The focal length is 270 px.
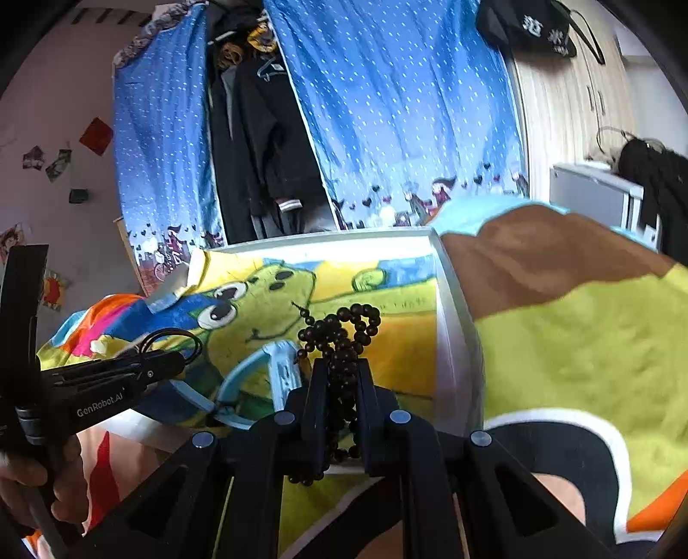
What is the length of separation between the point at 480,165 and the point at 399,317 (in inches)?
25.29

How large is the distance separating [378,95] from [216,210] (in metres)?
0.695

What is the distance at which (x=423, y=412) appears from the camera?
0.499 feet

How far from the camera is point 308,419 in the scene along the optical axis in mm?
77

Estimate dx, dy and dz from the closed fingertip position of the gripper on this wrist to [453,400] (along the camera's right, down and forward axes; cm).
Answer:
(7.4, 3.0, 2.4)

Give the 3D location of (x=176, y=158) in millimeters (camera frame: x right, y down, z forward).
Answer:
(-622, -539, 764)

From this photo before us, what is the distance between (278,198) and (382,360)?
2.856ft

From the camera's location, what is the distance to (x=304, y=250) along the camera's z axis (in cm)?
33.1

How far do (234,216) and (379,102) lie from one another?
0.640 meters

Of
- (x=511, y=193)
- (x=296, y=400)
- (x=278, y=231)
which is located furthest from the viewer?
(x=278, y=231)

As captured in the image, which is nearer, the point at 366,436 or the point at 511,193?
the point at 366,436

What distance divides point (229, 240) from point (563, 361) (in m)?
1.042

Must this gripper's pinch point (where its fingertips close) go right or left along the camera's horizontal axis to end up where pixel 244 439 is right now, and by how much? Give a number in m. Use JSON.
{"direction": "left", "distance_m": 0.030}

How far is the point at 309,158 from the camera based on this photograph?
32.68 inches

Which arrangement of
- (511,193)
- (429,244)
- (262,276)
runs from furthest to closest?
(511,193) > (262,276) > (429,244)

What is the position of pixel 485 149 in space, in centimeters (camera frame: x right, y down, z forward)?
(40.9, -42.0, 57.3)

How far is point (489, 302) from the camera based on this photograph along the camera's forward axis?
0.196 meters

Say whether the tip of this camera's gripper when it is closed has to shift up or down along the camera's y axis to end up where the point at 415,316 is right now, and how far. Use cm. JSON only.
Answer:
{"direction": "up", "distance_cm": 2.1}

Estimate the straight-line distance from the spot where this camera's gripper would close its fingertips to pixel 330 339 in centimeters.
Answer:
1.8

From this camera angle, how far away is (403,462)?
2.38 inches

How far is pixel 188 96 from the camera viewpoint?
622 millimetres

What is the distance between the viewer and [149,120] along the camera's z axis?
2.256 ft

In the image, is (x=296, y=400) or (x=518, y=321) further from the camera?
(x=518, y=321)

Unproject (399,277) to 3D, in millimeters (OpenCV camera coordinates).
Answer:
(63, -24, 274)

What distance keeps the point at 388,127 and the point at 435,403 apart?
768 millimetres

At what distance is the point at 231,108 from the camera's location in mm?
678
